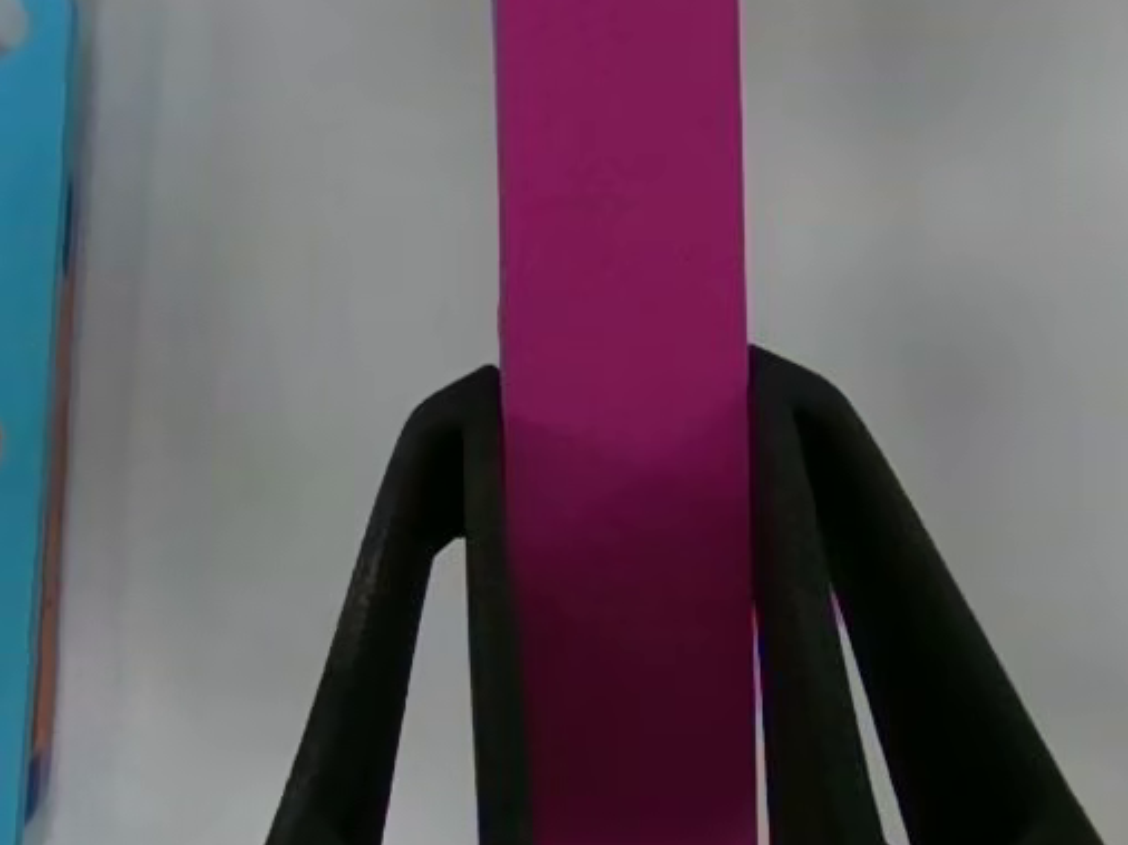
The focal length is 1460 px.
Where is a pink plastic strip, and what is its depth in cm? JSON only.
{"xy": [620, 108], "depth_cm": 12.0}
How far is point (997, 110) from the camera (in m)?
0.188
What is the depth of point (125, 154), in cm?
18.5
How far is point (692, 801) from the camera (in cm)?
12.3
